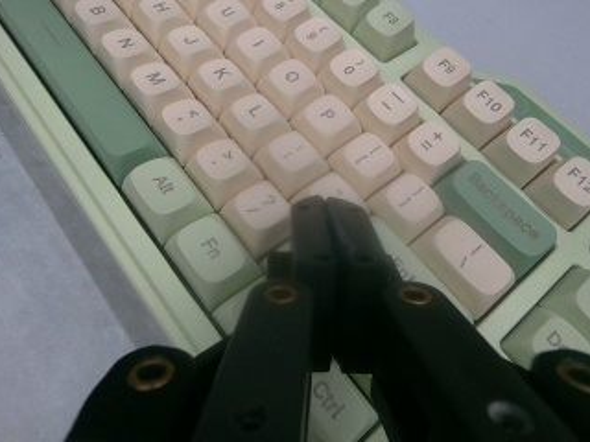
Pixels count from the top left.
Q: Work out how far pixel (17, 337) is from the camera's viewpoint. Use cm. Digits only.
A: 11.4
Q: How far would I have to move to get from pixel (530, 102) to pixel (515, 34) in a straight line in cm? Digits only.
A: 10.3
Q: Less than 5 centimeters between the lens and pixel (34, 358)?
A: No
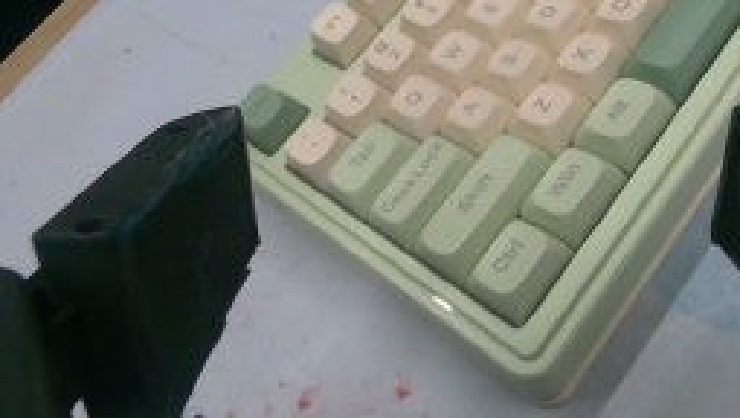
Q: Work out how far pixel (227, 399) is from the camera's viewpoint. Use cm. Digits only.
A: 20.6
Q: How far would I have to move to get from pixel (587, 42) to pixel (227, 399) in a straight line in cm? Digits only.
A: 15.3
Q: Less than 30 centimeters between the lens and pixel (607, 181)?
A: Yes
